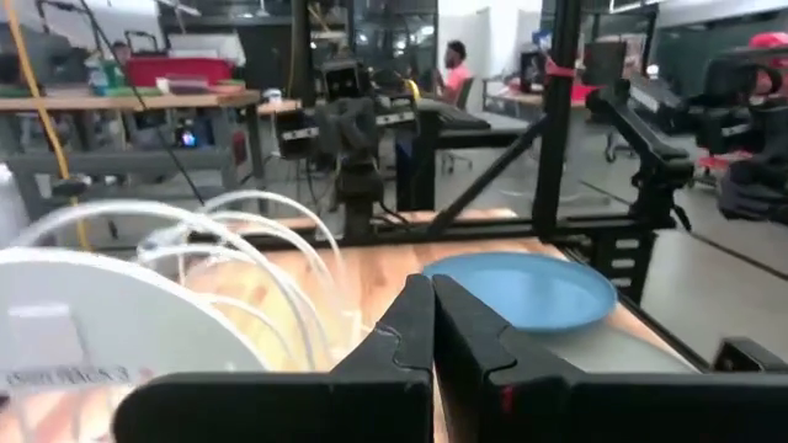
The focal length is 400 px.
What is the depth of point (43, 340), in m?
0.15
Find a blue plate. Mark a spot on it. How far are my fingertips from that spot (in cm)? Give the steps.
Where the fingertips would meet: pixel (434, 296), depth ≈ 11.0 cm
Blue plate: pixel (543, 291), depth ≈ 61.1 cm
Forward = object depth - fingertip depth = 61.1 - 11.0 = 50.1 cm
Right of the fingertips ≈ 21.3 cm
Down from the fingertips ≈ 8.0 cm
Straight-line distance = √(forward² + right² + down²) = √(50.1² + 21.3² + 8.0²) = 55.0 cm
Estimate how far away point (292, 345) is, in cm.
49.1
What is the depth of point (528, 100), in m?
3.68
